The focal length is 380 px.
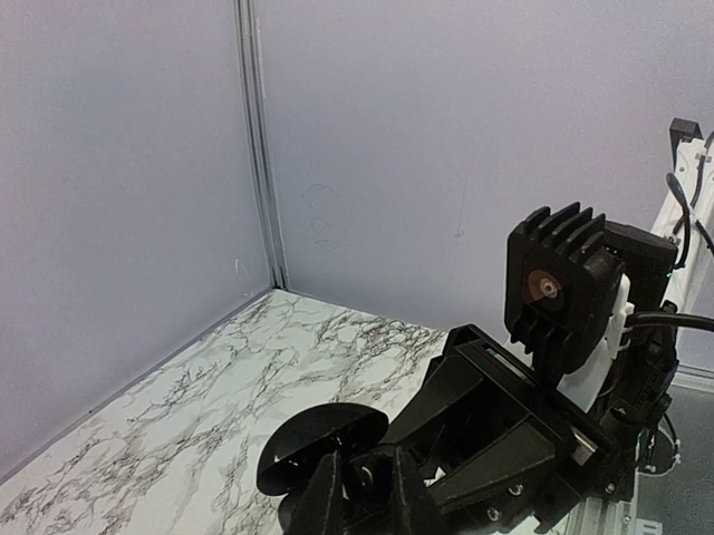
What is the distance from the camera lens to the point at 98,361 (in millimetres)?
551

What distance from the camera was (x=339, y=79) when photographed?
0.641 metres

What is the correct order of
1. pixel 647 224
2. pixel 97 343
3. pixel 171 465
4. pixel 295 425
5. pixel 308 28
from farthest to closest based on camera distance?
pixel 308 28
pixel 97 343
pixel 647 224
pixel 171 465
pixel 295 425

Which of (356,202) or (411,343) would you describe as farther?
(356,202)

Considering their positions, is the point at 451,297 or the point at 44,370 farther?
the point at 451,297

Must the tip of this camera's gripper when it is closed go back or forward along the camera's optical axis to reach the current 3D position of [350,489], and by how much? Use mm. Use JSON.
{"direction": "back", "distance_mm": 20}

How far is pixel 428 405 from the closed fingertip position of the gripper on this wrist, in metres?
0.054

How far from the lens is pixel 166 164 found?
2.029 feet

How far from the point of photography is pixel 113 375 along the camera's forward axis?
0.579 metres

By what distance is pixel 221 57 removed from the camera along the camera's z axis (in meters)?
0.655

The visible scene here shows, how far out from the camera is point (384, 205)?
0.710m

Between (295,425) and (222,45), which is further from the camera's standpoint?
(222,45)

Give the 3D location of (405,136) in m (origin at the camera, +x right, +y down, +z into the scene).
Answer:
(0.073, -0.243, 0.627)

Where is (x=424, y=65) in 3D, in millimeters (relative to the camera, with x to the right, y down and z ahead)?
(100, -348, 553)

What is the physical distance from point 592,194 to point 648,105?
168mm

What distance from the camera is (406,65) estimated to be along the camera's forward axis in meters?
0.568

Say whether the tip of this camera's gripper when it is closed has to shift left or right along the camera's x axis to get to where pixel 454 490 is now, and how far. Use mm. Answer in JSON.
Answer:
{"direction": "right", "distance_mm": 30}

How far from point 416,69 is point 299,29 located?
0.267 m

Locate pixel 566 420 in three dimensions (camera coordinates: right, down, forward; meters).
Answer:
(0.085, 0.061, 0.135)

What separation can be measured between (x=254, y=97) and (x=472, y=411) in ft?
2.589

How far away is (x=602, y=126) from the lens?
45.1 cm

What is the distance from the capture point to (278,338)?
27.71 inches

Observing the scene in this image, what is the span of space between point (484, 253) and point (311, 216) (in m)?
0.380

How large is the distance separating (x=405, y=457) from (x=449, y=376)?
0.214 feet

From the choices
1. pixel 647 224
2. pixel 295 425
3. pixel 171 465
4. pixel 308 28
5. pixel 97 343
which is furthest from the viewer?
pixel 308 28

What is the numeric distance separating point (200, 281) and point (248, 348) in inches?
7.29

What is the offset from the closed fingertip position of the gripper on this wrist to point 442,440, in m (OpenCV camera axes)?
(0.033, 0.019, 0.058)
